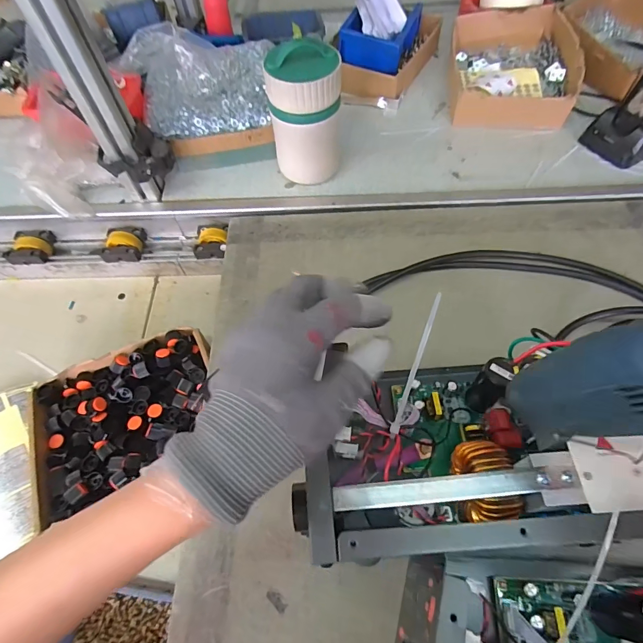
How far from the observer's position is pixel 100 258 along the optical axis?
613 mm

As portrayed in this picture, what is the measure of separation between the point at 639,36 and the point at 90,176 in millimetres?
893

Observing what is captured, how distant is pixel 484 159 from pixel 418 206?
0.147 m

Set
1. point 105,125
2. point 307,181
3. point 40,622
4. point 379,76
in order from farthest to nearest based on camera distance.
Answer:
point 379,76, point 307,181, point 105,125, point 40,622

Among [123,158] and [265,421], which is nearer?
[265,421]

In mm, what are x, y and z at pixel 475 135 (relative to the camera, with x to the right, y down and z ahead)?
(243, -294, 641)

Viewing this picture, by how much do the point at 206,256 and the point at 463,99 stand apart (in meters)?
0.466

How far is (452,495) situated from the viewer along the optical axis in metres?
0.257

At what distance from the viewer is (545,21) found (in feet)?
2.309

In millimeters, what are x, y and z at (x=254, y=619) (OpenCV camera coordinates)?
(-57, 254, 347)

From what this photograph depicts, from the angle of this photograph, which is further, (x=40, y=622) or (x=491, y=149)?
(x=491, y=149)

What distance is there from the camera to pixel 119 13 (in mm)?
716

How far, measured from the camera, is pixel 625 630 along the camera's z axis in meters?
0.269

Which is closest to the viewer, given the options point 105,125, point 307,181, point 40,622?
point 40,622

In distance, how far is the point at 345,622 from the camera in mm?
344

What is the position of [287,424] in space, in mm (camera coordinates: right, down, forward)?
(-15, 47, 187)

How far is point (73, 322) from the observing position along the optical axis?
611 mm

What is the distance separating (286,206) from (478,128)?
1.103ft

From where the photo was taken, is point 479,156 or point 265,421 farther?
point 479,156

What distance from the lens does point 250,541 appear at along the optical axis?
0.380 meters

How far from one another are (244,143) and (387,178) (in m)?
0.220

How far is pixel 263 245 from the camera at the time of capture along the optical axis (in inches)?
22.09

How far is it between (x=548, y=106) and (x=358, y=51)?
310 millimetres
